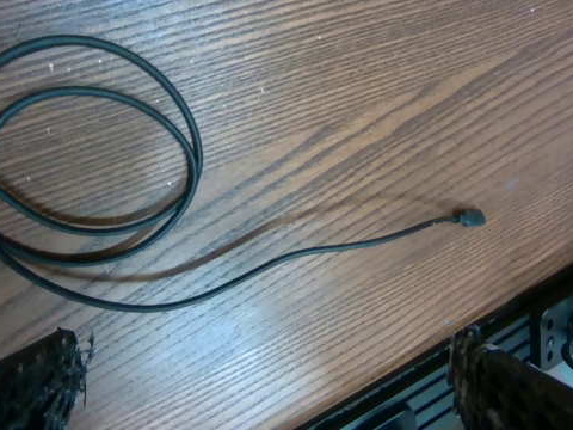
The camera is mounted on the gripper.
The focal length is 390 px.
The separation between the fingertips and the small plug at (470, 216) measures 0.235 metres.
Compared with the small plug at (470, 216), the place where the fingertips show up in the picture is lower.
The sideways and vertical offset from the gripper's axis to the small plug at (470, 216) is 0.143 metres to the right and 0.051 metres down.
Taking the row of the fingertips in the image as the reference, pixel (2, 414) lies below it.
